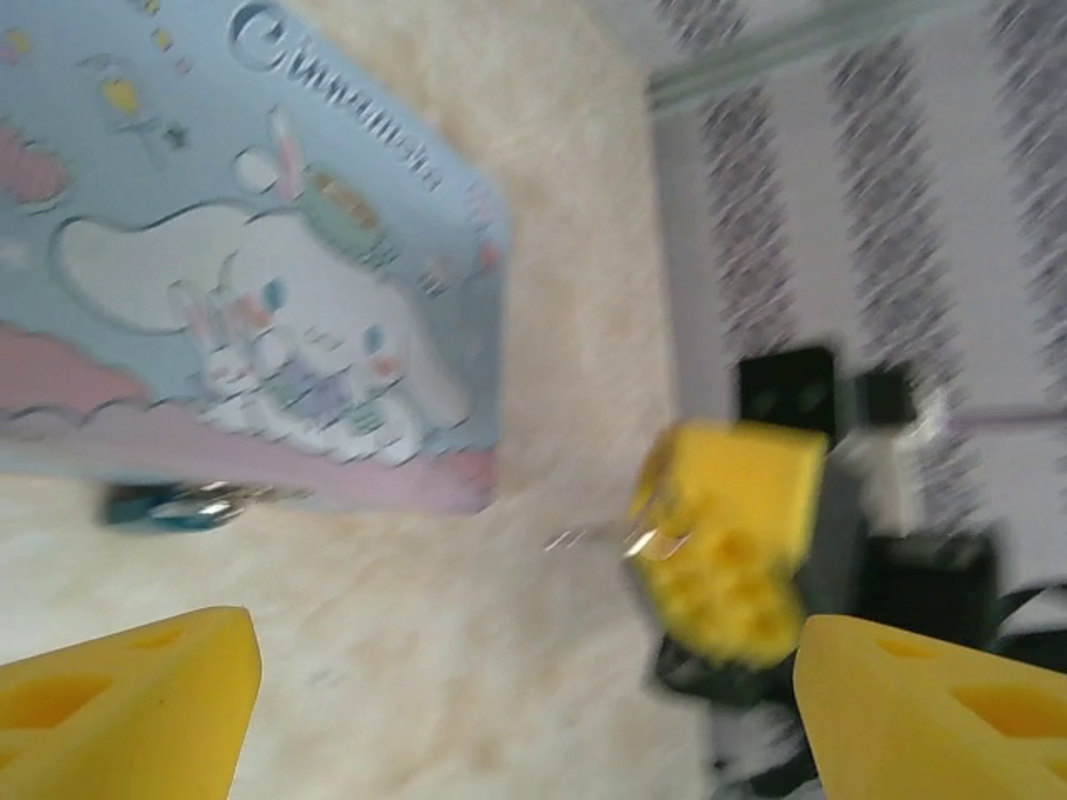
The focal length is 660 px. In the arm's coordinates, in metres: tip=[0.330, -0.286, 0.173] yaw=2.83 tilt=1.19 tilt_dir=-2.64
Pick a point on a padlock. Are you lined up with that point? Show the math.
Padlock: pixel (175, 504)
Spot straight below the gripper: (11, 618)
Gap right in the picture ≈ 0.021 m
Gap up in the picture ≈ 0.031 m
Picture right, in the arm's axes = (cos(yaw), sin(yaw)) = (cos(2.83), sin(2.83)) = (-0.952, 0.307)
Picture up, in the arm's axes = (-sin(yaw), cos(yaw)) = (-0.307, -0.952)
Move = gap right × picture right + gap up × picture up = 0.021 × (-0.952, 0.307) + 0.031 × (-0.307, -0.952) = (-0.030, -0.023) m
Target = tip + move = (0.330, -0.286) + (-0.030, -0.023) = (0.300, -0.309) m
Distance to move = √((-0.030)² + (-0.023)²) = 0.038 m
Lined up (within 0.02 m)? 0.038 ≥ 0.02, so no
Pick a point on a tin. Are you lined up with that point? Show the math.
Tin: pixel (250, 284)
Spot straight below the gripper: (11, 618)
Gap right in the picture ≈ 0.003 m
Gap up in the picture ≈ 0.079 m
Picture right, in the arm's axes = (cos(yaw), sin(yaw)) = (cos(2.83), sin(2.83)) = (-0.952, 0.307)
Picture up, in the arm's axes = (-sin(yaw), cos(yaw)) = (-0.307, -0.952)
Move = gap right × picture right + gap up × picture up = 0.003 × (-0.952, 0.307) + 0.079 × (-0.307, -0.952) = (-0.027, -0.074) m
Target = tip + move = (0.330, -0.286) + (-0.027, -0.074) = (0.303, -0.360) m
Distance to move = √((-0.027)² + (-0.074)²) = 0.079 m
Lined up (within 0.02 m)? 0.079 ≥ 0.02, so no
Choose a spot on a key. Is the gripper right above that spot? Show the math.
Key: pixel (597, 537)
Spot straight below the gripper: (11, 618)
Gap right in the picture ≈ 0.351 m
Gap up in the picture ≈ 0.050 m
Picture right, in the arm's axes = (cos(yaw), sin(yaw)) = (cos(2.83), sin(2.83)) = (-0.952, 0.307)
Picture up, in the arm's axes = (-sin(yaw), cos(yaw)) = (-0.307, -0.952)
Move = gap right × picture right + gap up × picture up = 0.351 × (-0.952, 0.307) + 0.050 × (-0.307, -0.952) = (-0.350, 0.060) m
Target = tip + move = (0.330, -0.286) + (-0.350, 0.060) = (-0.020, -0.226) m
Distance to move = √((-0.350)² + 0.060²) = 0.355 m
Lined up (within 0.02 m)? 0.355 ≥ 0.02, so no
